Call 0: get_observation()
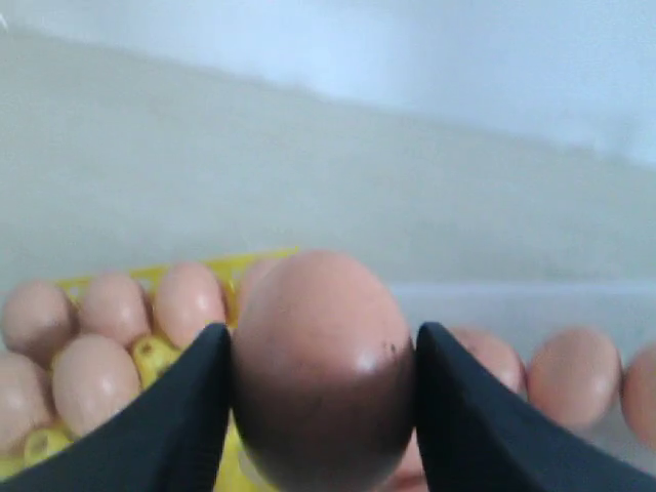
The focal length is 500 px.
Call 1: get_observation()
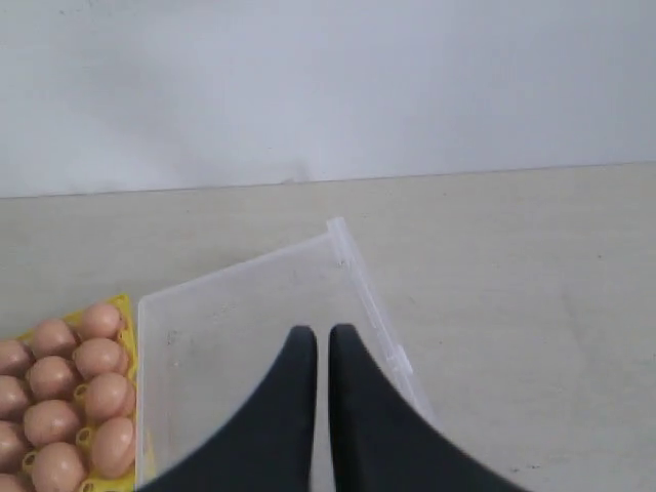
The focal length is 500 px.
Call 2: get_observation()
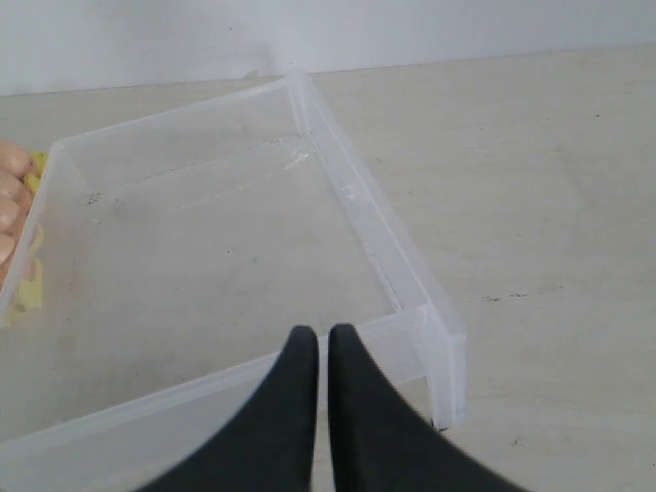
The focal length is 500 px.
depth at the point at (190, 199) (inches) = 18.5
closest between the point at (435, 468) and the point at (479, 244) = point at (435, 468)
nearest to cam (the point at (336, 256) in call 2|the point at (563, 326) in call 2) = point at (563, 326) in call 2
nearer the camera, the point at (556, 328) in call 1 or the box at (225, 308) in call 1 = point at (556, 328) in call 1
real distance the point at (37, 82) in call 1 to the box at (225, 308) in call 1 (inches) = 15.7
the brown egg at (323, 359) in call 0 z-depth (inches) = 3.8
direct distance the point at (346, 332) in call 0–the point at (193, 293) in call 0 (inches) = 8.4
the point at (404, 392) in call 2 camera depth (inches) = 11.4
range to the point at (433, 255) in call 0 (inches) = 15.2
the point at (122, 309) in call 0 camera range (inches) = 11.8
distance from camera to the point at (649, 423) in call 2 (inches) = 10.2
